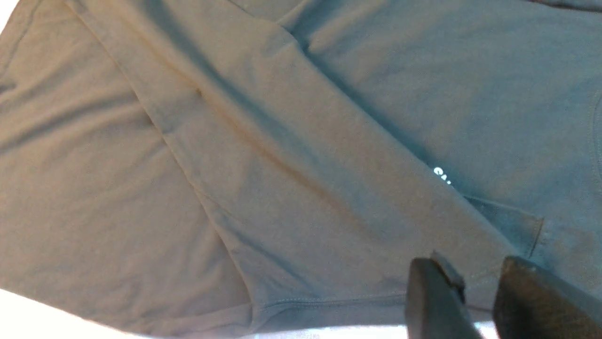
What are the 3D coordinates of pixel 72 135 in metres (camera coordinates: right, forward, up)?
(-0.225, 0.407, 0.040)

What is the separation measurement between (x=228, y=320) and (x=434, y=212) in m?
0.172

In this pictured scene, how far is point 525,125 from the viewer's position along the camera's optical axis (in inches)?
12.72

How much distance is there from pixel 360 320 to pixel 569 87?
9.25 inches

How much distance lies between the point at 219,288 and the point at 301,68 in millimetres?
199

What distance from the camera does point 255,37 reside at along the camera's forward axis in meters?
0.397

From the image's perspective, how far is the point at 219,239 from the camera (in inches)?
13.41

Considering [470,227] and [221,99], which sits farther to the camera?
[221,99]

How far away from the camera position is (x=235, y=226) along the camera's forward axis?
1.120ft

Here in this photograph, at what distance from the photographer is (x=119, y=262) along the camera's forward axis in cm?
35.2

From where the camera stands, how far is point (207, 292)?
32.8 cm

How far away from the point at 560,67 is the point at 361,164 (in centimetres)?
17.1

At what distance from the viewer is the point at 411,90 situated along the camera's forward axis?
0.352 m

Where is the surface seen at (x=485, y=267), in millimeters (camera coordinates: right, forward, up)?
(120, 293, -62)

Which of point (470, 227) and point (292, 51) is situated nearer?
point (470, 227)

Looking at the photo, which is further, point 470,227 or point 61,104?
point 61,104

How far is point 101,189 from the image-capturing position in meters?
0.381

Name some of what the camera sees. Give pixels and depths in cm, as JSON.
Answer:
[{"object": "white lettering", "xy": [441, 175], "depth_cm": 32.3}]
